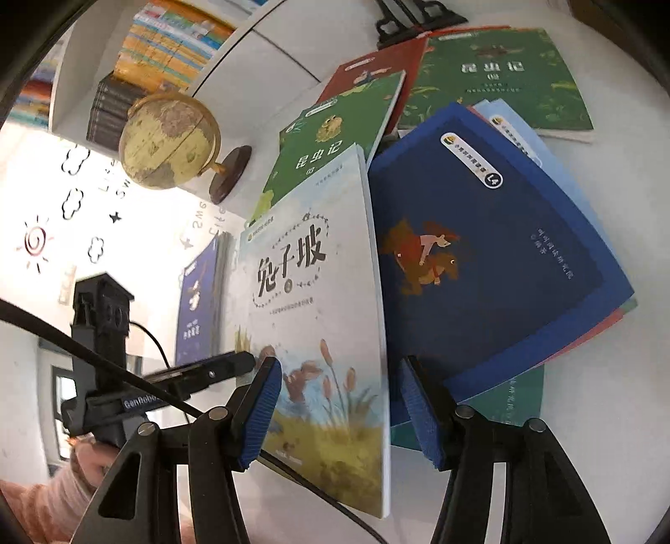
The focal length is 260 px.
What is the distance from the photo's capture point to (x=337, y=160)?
6.77 inches

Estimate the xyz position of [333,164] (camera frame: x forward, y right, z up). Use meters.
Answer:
(0.174, -0.003, 0.098)

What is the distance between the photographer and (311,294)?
6.44 inches

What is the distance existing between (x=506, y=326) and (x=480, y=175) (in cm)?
8.4

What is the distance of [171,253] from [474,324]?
2.591 ft

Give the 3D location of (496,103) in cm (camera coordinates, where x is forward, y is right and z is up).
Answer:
(12.5, 11.9, 14.4)

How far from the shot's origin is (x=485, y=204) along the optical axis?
0.11 metres

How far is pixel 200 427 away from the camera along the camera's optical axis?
64 mm

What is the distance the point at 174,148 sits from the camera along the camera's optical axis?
30.3cm

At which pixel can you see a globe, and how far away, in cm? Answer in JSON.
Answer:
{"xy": [169, 139], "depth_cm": 28.7}

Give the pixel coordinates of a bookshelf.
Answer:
(176, 37)

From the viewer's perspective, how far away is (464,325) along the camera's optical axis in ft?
0.36

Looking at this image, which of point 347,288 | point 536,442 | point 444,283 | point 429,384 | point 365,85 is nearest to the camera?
point 536,442

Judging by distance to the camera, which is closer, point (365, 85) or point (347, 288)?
point (347, 288)

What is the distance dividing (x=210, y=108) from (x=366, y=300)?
21.23 inches

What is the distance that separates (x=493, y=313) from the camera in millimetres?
101

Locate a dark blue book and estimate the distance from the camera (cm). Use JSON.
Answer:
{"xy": [481, 268], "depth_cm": 11.0}

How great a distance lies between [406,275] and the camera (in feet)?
0.44

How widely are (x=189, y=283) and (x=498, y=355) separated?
48.0 centimetres

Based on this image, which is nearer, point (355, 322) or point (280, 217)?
point (355, 322)
